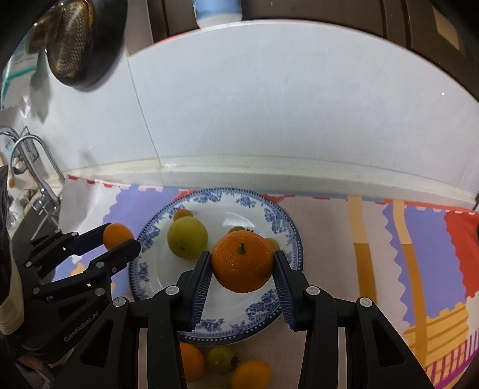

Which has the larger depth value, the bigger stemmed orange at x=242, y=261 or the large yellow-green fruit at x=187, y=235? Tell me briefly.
My answer is the large yellow-green fruit.
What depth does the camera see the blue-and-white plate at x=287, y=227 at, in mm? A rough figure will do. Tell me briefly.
224 mm from the camera.
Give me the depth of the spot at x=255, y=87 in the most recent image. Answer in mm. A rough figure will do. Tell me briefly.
It's about 183 mm away.
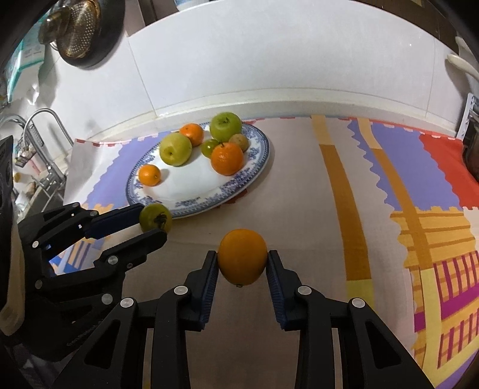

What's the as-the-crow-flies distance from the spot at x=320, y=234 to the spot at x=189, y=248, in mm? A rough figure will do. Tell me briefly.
It comes to 124 mm.
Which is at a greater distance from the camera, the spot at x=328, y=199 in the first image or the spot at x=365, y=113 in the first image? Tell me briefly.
The spot at x=328, y=199 in the first image is farther.
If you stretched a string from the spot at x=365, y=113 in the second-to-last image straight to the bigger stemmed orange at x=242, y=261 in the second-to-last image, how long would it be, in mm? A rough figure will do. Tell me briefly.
That's roughly 222 mm.
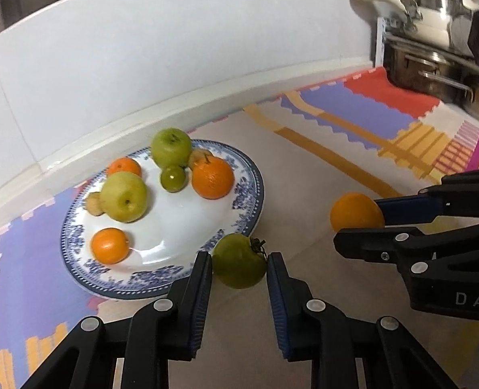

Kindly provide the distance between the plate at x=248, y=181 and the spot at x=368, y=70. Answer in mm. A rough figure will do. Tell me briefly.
approx 464 mm
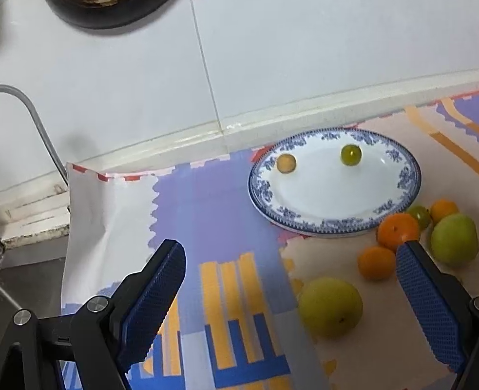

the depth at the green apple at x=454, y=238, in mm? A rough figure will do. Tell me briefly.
It's roughly 207 mm from the lens.
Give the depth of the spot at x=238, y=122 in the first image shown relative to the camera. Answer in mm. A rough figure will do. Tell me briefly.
222 mm.
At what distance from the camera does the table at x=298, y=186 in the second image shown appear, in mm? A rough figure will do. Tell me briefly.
Roughly 199 mm.
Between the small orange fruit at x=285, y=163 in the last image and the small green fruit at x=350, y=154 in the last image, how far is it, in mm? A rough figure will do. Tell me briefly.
Somewhere around 87 mm.
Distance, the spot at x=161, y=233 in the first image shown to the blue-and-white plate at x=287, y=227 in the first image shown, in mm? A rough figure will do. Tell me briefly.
~171 mm
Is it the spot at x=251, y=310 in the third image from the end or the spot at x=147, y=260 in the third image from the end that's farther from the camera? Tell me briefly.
The spot at x=147, y=260 in the third image from the end is more distant.
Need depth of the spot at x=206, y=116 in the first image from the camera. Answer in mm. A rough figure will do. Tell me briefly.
Looks like 223 mm.
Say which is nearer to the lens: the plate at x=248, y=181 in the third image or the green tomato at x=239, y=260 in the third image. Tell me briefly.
It's the green tomato.
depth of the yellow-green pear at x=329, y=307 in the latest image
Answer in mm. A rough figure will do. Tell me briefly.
The yellow-green pear at x=329, y=307 in the latest image sits about 199 mm away.
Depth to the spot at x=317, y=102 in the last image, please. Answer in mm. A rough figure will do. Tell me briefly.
Around 439 mm.
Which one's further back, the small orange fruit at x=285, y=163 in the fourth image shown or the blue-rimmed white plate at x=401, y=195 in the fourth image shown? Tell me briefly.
The small orange fruit is deeper.
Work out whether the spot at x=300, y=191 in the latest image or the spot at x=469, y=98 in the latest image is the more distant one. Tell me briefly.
The spot at x=469, y=98 in the latest image, by depth.
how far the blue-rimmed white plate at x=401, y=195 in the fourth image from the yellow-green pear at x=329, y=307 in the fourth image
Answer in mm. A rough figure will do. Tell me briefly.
roughly 176 mm
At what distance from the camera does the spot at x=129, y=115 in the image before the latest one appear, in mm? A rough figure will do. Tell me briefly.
Depth: 298 mm.
